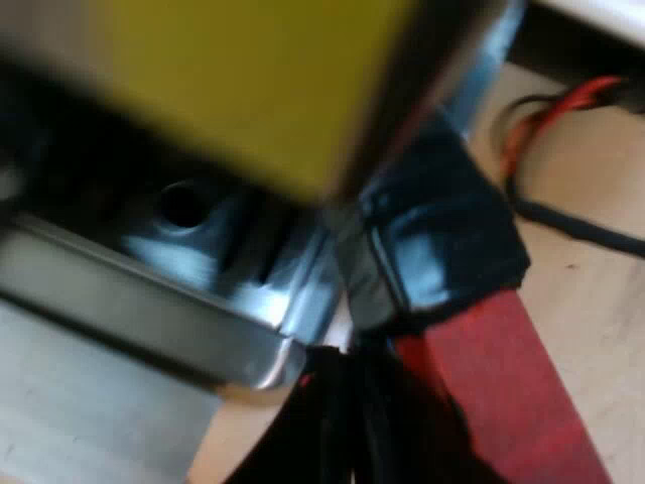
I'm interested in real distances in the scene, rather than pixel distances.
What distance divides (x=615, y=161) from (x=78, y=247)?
0.950 ft

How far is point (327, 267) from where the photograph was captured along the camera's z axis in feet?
0.800

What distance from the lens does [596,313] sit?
1.065 ft

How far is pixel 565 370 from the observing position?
0.312 metres

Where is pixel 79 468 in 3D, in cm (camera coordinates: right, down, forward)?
(-8.5, 7.1, 20.9)

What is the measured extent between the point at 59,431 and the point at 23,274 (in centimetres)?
5.7

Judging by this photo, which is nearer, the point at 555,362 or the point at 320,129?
the point at 320,129

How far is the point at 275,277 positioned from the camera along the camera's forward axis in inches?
9.26

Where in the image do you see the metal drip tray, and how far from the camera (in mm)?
(151, 313), 225 mm

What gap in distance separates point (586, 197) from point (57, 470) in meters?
0.289

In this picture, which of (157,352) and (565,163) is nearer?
(157,352)

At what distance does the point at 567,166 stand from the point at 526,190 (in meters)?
0.031

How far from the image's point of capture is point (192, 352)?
225mm

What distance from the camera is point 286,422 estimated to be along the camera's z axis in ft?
0.286

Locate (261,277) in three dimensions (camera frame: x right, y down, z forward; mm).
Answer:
(-26, 8, 234)

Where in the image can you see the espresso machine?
(242, 81)

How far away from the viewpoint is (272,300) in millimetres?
233

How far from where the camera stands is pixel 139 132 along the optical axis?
0.784 ft

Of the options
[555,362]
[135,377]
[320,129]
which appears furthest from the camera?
[555,362]
